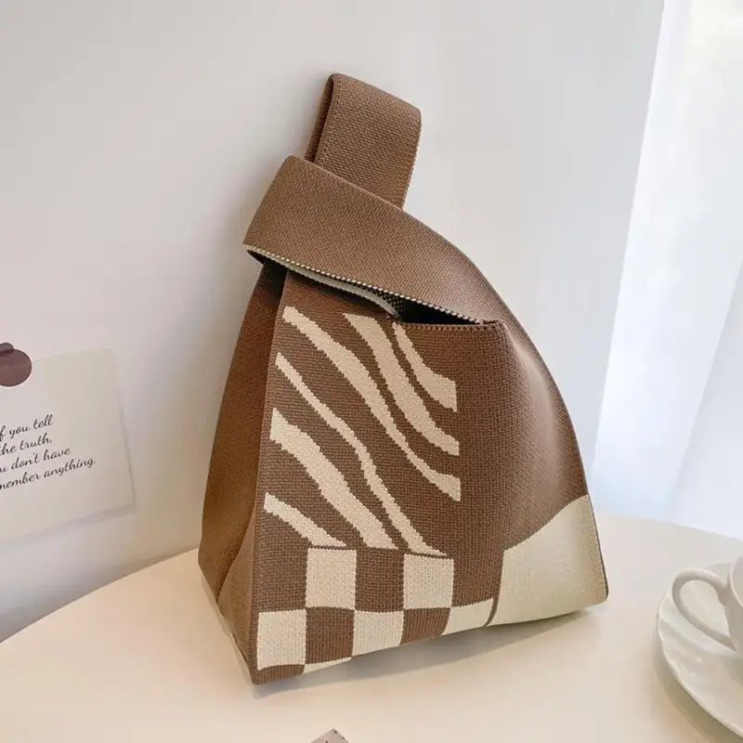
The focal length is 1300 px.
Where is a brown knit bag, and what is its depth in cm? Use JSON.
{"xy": [384, 423], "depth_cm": 74.3}
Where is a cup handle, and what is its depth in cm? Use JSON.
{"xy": [689, 614], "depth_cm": 76.3}
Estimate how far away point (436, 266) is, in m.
0.754
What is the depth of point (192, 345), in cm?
81.0
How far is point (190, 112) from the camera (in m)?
0.753
